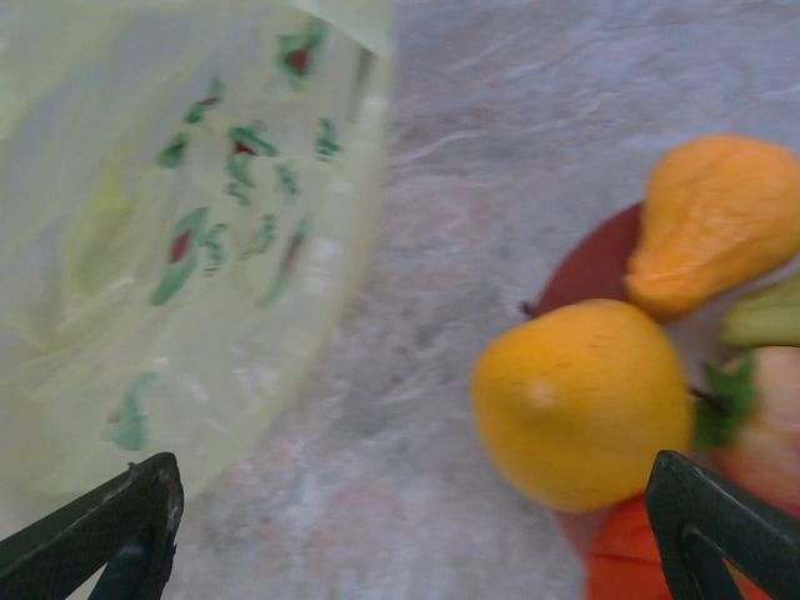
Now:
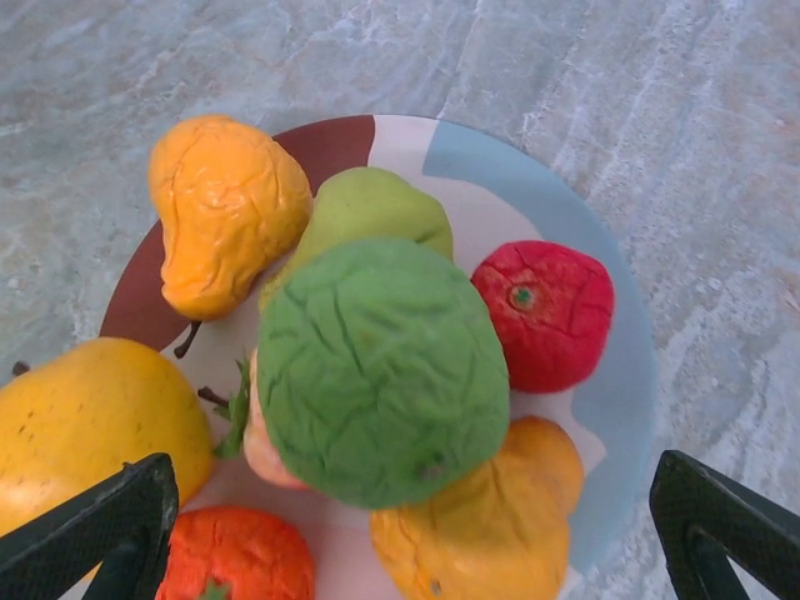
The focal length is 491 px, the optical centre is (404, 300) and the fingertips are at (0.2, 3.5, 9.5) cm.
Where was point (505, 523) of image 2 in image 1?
out of view
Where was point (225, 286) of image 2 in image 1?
[702, 292]
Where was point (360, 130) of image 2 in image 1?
out of view
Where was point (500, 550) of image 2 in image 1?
out of view
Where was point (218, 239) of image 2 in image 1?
[724, 244]
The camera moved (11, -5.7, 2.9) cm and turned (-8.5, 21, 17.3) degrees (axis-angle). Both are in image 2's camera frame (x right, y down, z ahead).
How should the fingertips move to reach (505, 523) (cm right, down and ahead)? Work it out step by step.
In image 1: out of view, so can't triangulate
Estimated depth ≈ 13.9 cm
Right of the camera = (x − centre x) × depth / focal length = (505 − 404) × 13.9 / 491 = 2.9 cm
Down from the camera = (y − centre y) × depth / focal length = (523 − 300) × 13.9 / 491 = 6.3 cm
Offset = (right, down, depth) − fingertips = (2.9, 6.3, 13.9) − (0.2, 3.5, 9.5) = (2.7, 2.8, 4.4) cm
Between the fingers? no
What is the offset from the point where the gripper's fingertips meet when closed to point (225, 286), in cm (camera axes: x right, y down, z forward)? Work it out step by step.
In image 1: (702, 292)
Lens distortion: small
With the camera's turn undone = (702, 292) rotated by (8.5, -21, -17.3) degrees = (475, 171)
Shift in x = 475 − 225 = 250 px
Pixels from centre = 475 − 404 = 71 px
Depth = (focal length × move right − pixels from centre × move ahead) / shift = (491 × 11 − 71 × 2.9) / 250 = (5401 − 205.9) / 250 = 5195.1 / 250 = 20.8 cm
Right of the camera = (x − centre x) × depth / focal length = (225 − 404) × 20.8 / 491 = -7.6 cm
Down from the camera = (y − centre y) × depth / focal length = (286 − 300) × 20.8 / 491 = -0.6 cm
Offset = (right, down, depth) − fingertips = (-7.6, -0.6, 20.8) − (0.2, 3.5, 9.5) = (-7.8, -4.1, 11.3) cm
Between the fingers? no
